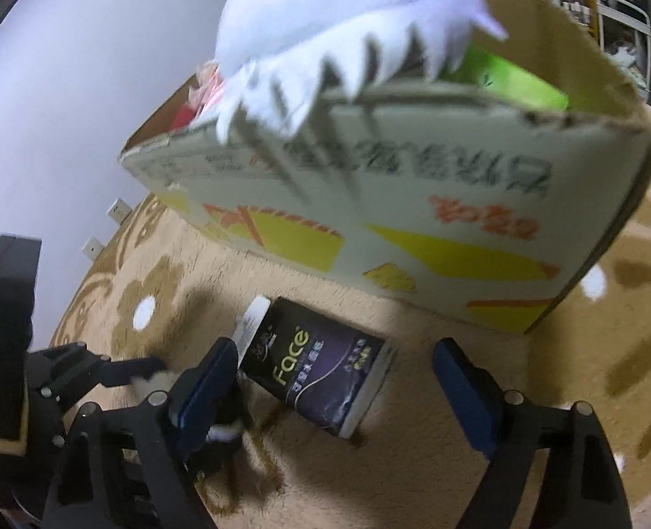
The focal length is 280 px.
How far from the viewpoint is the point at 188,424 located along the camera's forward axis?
0.214ft

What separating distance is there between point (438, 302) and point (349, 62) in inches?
3.88

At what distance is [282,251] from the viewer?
146 mm

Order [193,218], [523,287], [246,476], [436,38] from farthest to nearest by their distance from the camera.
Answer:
[193,218] > [246,476] > [523,287] > [436,38]

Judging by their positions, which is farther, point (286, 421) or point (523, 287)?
point (286, 421)

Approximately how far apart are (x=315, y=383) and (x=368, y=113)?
0.331 ft

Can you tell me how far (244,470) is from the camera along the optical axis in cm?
11.5

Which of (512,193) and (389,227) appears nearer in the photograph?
(512,193)

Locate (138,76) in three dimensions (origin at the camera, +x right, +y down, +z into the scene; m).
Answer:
(-0.734, -0.723, 0.694)

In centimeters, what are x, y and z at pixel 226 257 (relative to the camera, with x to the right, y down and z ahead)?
(-7.7, -0.6, 20.4)

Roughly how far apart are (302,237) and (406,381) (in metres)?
0.079

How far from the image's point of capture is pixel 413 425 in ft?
0.335

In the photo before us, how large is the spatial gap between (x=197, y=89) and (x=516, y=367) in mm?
275

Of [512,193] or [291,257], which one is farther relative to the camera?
[291,257]

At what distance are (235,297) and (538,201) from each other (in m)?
0.176

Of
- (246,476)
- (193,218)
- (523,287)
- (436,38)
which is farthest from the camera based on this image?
(193,218)

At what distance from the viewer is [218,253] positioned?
0.210 metres

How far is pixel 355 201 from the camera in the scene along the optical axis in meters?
0.070

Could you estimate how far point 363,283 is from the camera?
0.430 ft

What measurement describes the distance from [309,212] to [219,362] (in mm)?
63

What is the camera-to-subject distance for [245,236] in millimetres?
153

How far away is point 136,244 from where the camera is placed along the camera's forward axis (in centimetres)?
31.9

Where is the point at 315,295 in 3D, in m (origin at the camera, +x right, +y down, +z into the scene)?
(-0.006, 0.018, 0.156)
